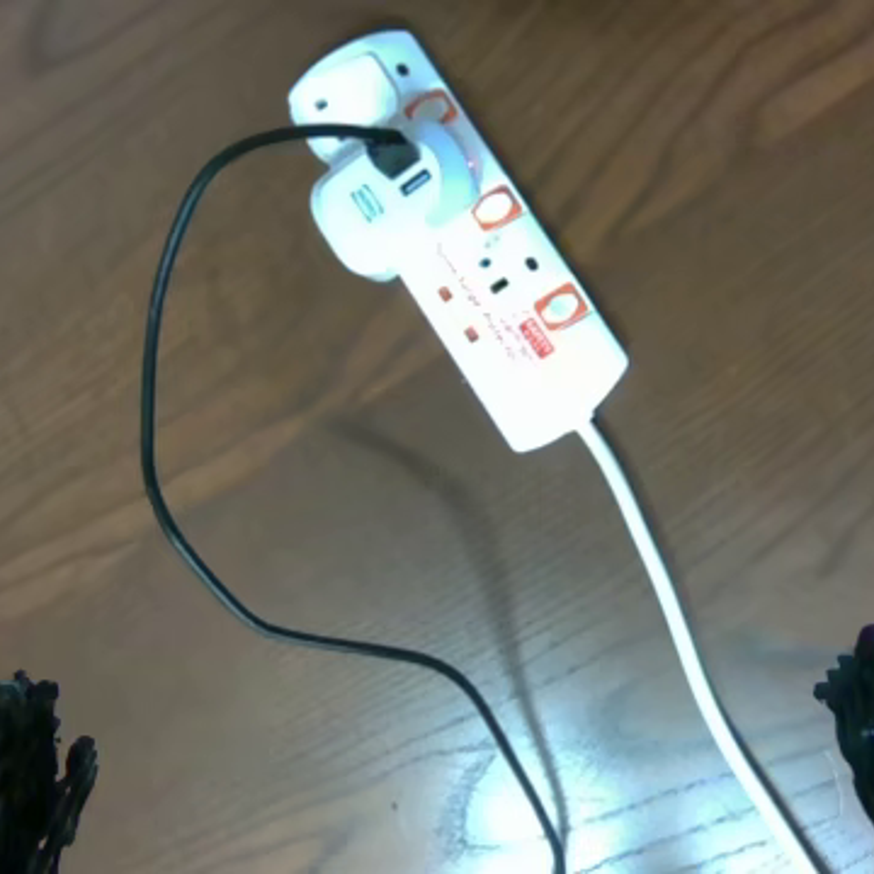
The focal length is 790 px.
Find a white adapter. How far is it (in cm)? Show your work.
Location: (421, 214)
Edges: (319, 61), (570, 433)
Size in the image = sqrt((570 - 319)^2 + (433 - 61)^2) = 449 px
Actual size: about 20.7 cm
Distance = focal length * actual size / size in the image = 790 * 20.7 / 449 = 36.4 cm
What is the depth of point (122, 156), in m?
0.419
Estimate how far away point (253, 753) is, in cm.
41.4
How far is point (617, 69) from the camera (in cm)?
36.9
